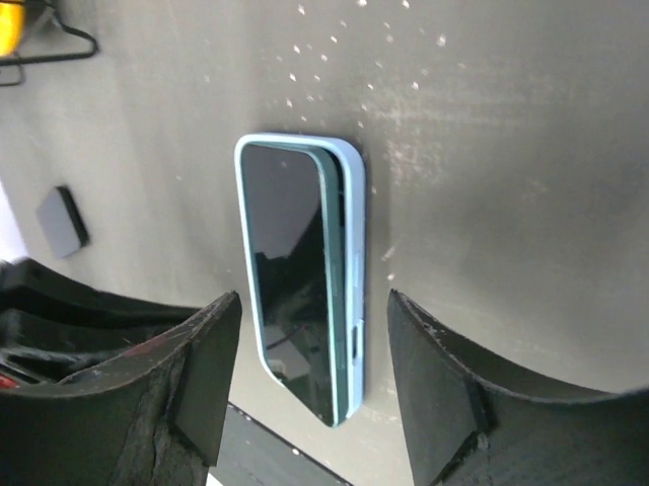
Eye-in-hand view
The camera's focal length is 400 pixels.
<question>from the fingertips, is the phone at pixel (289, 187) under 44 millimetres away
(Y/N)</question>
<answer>N</answer>
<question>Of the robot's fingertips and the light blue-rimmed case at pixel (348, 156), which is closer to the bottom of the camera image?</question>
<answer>the robot's fingertips</answer>
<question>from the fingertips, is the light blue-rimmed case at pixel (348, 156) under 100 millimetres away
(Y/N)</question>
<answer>Y</answer>
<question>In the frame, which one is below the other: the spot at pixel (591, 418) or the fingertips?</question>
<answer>the spot at pixel (591, 418)</answer>
